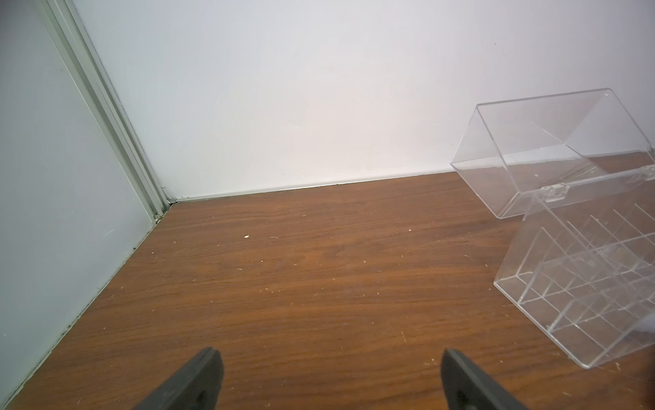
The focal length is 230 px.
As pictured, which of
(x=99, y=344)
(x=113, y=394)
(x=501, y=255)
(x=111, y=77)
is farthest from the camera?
(x=111, y=77)

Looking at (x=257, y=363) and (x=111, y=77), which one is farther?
(x=111, y=77)

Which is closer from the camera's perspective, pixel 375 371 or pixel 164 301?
pixel 375 371

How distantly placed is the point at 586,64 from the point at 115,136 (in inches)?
33.88

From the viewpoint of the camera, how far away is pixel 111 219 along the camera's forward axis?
0.356 m

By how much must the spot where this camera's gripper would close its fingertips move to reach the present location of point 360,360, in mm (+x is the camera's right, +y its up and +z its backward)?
(28, -60, -103)

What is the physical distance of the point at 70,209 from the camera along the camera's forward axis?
299 mm

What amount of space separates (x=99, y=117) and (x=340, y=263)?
421 mm

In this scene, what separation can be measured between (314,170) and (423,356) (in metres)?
0.387

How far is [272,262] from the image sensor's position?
0.987 feet

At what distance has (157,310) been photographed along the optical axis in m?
0.255

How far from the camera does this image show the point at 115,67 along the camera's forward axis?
37.4 centimetres

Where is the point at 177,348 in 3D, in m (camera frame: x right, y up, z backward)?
(-0.142, -0.111, -0.218)

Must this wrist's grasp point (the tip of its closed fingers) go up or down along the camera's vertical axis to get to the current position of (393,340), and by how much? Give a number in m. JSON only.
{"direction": "down", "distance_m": 0.050}

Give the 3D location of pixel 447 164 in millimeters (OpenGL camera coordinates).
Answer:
(273, 125, -526)

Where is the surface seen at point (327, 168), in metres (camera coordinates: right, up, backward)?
(0.000, 0.110, -0.502)

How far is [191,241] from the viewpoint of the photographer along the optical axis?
0.351m

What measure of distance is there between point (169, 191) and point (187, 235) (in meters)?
0.174

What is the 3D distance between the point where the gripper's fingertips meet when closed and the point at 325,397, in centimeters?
11.2

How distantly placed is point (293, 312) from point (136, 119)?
17.40 inches

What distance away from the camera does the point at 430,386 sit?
0.179 metres

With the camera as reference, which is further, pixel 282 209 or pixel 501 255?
pixel 282 209

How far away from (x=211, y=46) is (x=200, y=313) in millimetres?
384

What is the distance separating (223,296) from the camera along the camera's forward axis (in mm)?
263

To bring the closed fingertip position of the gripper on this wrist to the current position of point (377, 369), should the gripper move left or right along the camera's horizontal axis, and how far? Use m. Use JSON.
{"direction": "right", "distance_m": 0.041}

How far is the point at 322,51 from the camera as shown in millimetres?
393

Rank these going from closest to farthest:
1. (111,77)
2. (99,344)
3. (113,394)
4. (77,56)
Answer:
(113,394) < (99,344) < (77,56) < (111,77)
